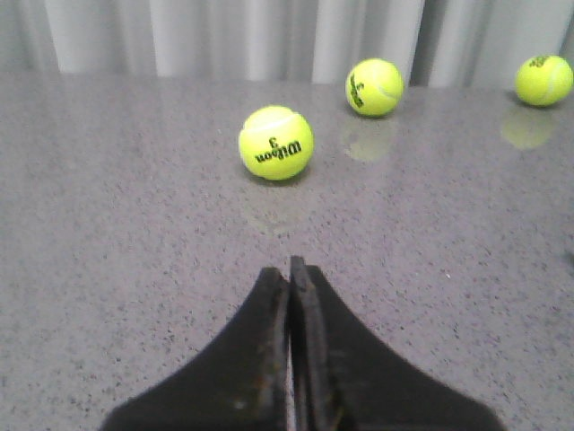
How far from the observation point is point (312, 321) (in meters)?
0.089

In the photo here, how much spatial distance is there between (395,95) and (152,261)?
0.341 meters

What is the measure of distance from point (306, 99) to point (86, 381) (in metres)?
0.436

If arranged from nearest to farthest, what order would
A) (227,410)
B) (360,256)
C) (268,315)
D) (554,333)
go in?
(227,410), (268,315), (554,333), (360,256)

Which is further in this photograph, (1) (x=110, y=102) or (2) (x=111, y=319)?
(1) (x=110, y=102)

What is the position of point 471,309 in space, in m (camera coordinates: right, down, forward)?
(0.118, 0.073, 0.285)

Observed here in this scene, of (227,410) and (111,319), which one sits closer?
(227,410)

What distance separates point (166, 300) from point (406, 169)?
0.262 meters

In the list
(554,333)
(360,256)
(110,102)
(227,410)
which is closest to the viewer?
(227,410)

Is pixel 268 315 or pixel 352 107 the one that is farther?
pixel 352 107

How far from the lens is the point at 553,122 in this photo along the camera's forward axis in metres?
0.538

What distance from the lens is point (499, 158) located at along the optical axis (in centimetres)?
45.7

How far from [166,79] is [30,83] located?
7.17 inches

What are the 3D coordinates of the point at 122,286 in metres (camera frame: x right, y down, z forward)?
(-0.110, 0.061, 0.294)

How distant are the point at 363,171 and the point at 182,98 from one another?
0.280 m

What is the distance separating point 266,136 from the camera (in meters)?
0.372

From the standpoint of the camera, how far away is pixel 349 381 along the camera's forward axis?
6.7cm

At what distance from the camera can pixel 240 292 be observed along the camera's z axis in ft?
0.959

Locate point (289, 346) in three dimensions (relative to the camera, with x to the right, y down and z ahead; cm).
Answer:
(0.0, 3.8, 11.1)

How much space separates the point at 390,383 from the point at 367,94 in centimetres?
47.1

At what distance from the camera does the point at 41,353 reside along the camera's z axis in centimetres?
25.1

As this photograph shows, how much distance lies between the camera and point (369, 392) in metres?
0.064

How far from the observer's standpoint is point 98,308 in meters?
0.279
